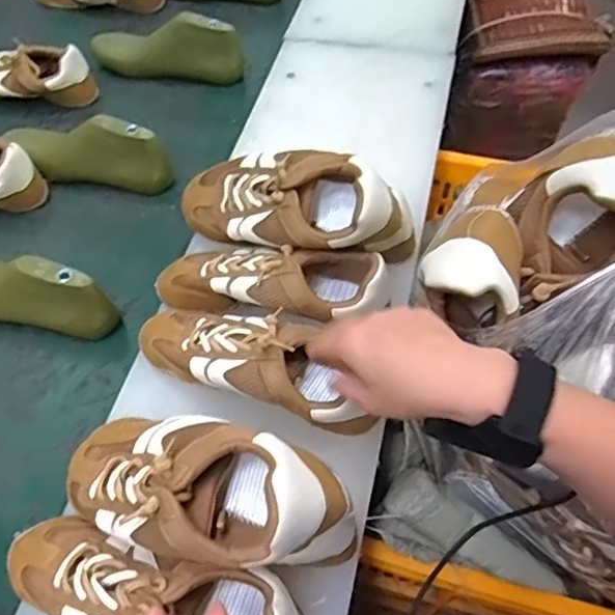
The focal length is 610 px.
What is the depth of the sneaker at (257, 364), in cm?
53.1
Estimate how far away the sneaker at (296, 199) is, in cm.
58.4
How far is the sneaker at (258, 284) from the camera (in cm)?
57.7
